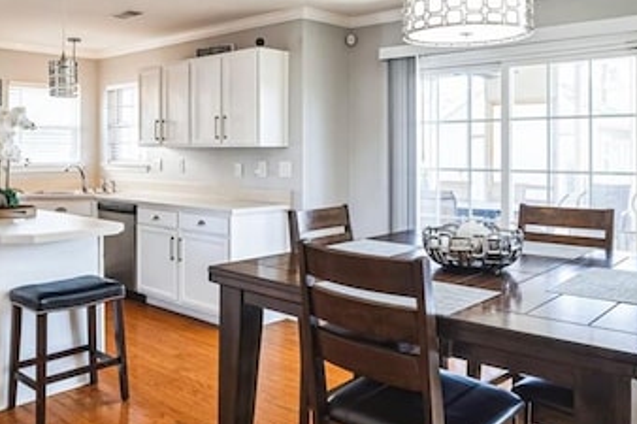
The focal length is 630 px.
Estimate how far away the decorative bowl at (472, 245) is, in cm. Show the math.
Endpoints: (421, 241), (522, 246)
Physical size ~ 35.4 cm
Apparent size = sqrt((522 - 421)**2 + (246 - 241)**2) = 101 px
Distance = focal length * physical size / apparent size = 630 * 35.4 / 101 = 220.8 cm
